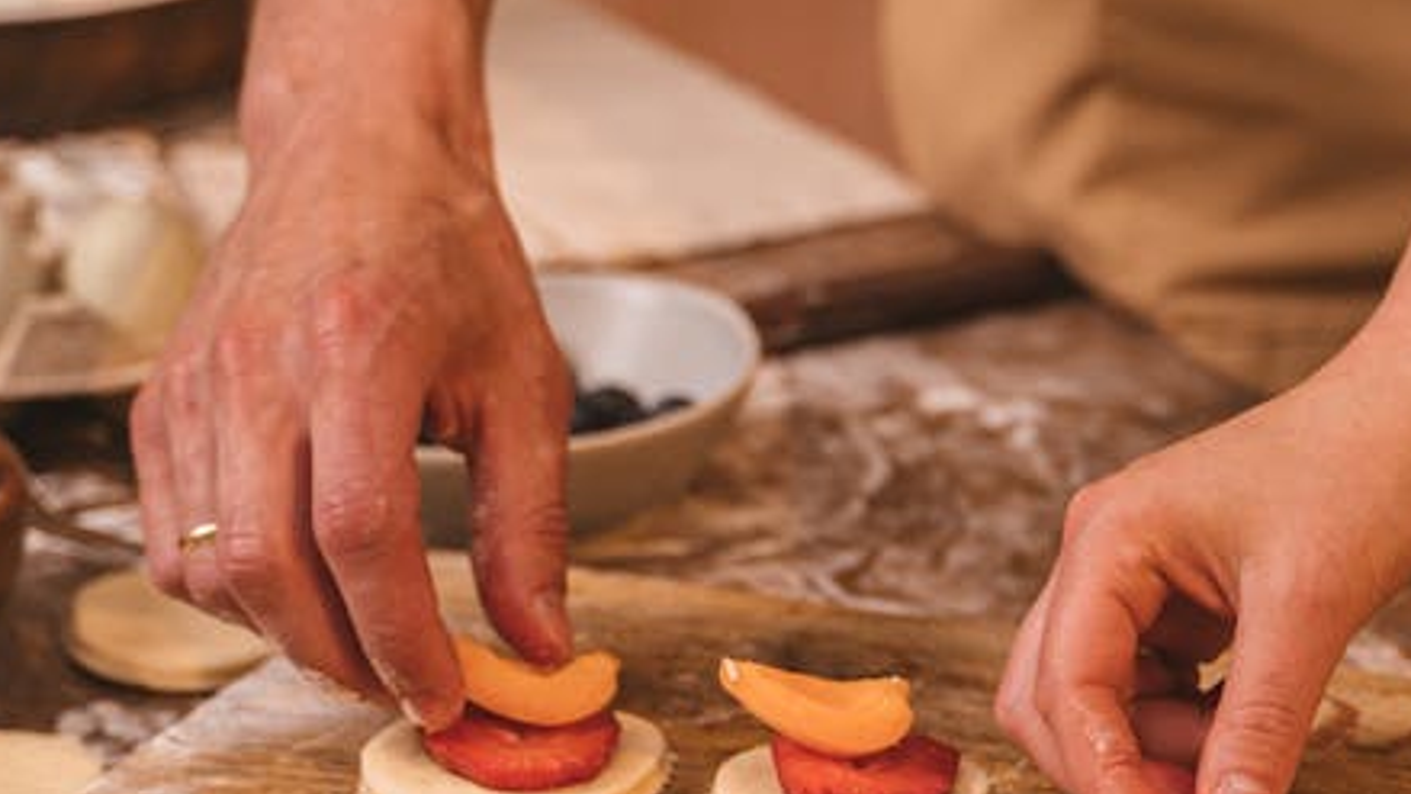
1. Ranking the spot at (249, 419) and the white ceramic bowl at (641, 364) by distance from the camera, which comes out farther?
white ceramic bowl at (641, 364)
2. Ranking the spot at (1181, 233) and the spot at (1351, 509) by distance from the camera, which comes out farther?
spot at (1181, 233)
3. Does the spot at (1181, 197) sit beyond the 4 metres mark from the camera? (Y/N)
N
